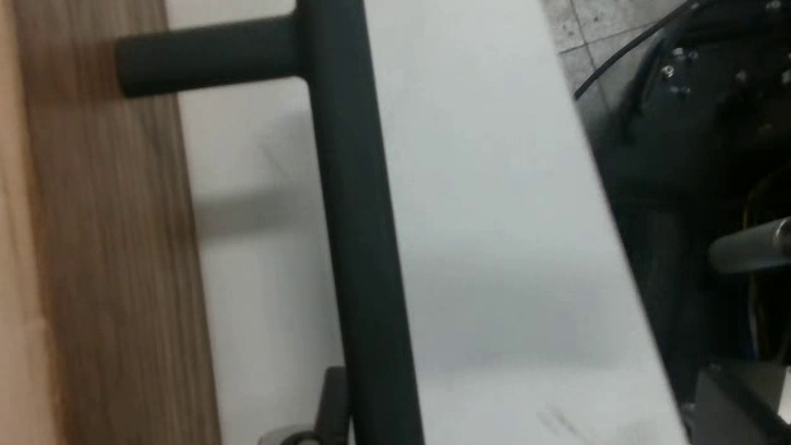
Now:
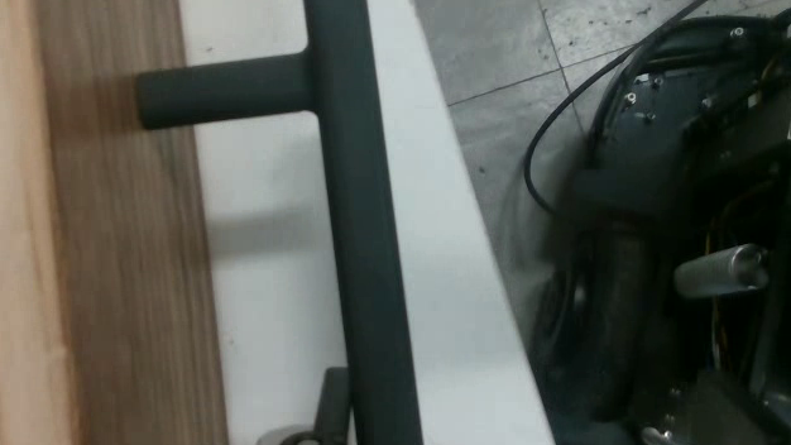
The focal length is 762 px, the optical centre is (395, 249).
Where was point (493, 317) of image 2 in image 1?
[612, 276]
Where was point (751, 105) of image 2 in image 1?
[785, 81]
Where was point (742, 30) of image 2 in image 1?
[778, 3]
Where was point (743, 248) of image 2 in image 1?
[787, 220]
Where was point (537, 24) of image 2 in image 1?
[562, 0]
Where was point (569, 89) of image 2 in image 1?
[594, 65]
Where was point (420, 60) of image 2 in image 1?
[532, 9]
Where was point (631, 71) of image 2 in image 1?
[668, 43]
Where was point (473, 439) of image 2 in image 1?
[592, 400]
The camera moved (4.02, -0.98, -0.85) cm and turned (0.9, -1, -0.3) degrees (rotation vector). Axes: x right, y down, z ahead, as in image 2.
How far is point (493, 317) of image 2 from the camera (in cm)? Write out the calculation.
Same point in image 1: (612, 276)
Lens distortion: small
Without the rotation = (612, 276) rotated by (-0.9, 1, 0.3) degrees = (626, 289)
Shift in x = 626 − 493 = 133 px
Pixels from centre = 626 − 395 = 231 px
Depth = (focal length × move right − pixels from centre × move ahead) / shift = (762 × 4.02 − 231 × (-0.85)) / 133 = (3063.24 − (-196.35)) / 133 = 3259.59 / 133 = 24.5 cm
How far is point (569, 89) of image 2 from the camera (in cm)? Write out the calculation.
Same point in image 1: (594, 65)
Lens distortion: small
Without the rotation = (594, 65) rotated by (-0.9, 1, 0.3) degrees = (608, 78)
Shift in x = 608 − 569 = 39 px
Pixels from centre = 608 − 395 = 213 px
Depth = (focal length × move right − pixels from centre × move ahead) / shift = (762 × 4.02 − 213 × (-0.85)) / 39 = (3063.24 − (-181.05)) / 39 = 3244.29 / 39 = 83.2 cm
